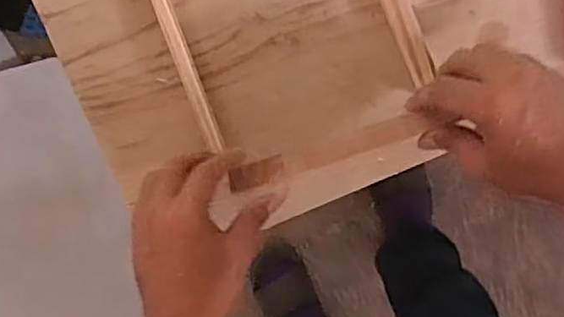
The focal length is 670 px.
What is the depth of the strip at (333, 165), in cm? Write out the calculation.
Edge pixels: (211, 208), (419, 145)
Physical span ≈ 17.4 cm
Span in the image = √((419 - 211)² + (208 - 145)²) = 217 px
Depth = focal length · physical span / span in the image = 670 · 17.4 / 217 = 53.7 cm
